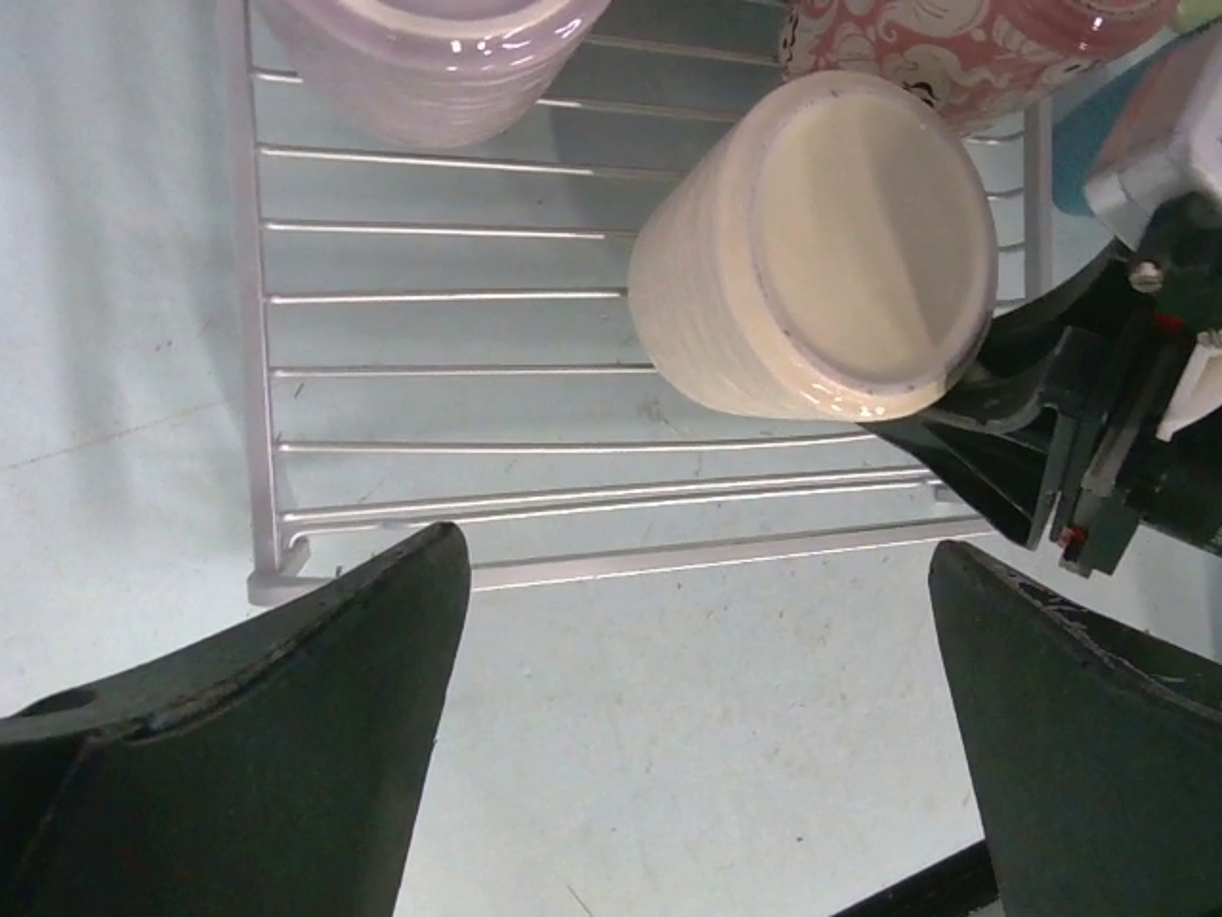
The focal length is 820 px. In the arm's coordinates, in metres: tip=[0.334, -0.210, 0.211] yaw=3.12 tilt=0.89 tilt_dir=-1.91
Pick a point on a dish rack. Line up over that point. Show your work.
Dish rack: at (459, 400)
Going straight down, the gripper lands at: (525, 484)
Gap right in the image ≈ -0.026 m
Gap up in the image ≈ 0.034 m
Image right, in the arm's axes = (cos(yaw), sin(yaw)) = (cos(3.12), sin(3.12)) = (-1.000, 0.022)
Image up, in the arm's axes = (-sin(yaw), cos(yaw)) = (-0.022, -1.000)
Move = gap right × image right + gap up × image up = -0.026 × (-1.000, 0.022) + 0.034 × (-0.022, -1.000) = (0.025, -0.035) m
Goal = tip + move = (0.334, -0.210) + (0.025, -0.035) = (0.359, -0.245) m
Distance to move = √(0.025² + (-0.035)²) = 0.043 m
Lined up before moving (within 0.02 m)? 0.043 ≥ 0.02, so no
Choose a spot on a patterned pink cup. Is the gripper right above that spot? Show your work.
Patterned pink cup: at (982, 56)
Going straight down, the gripper lands at: (525, 484)
Gap right in the image ≈ 0.115 m
Gap up in the image ≈ 0.133 m
Image right, in the arm's axes = (cos(yaw), sin(yaw)) = (cos(3.12), sin(3.12)) = (-1.000, 0.022)
Image up, in the arm's axes = (-sin(yaw), cos(yaw)) = (-0.022, -1.000)
Move = gap right × image right + gap up × image up = 0.115 × (-1.000, 0.022) + 0.133 × (-0.022, -1.000) = (-0.118, -0.130) m
Goal = tip + move = (0.334, -0.210) + (-0.118, -0.130) = (0.216, -0.340) m
Distance to move = √((-0.118)² + (-0.130)²) = 0.176 m
Lined up (within 0.02 m)? 0.176 ≥ 0.02, so no
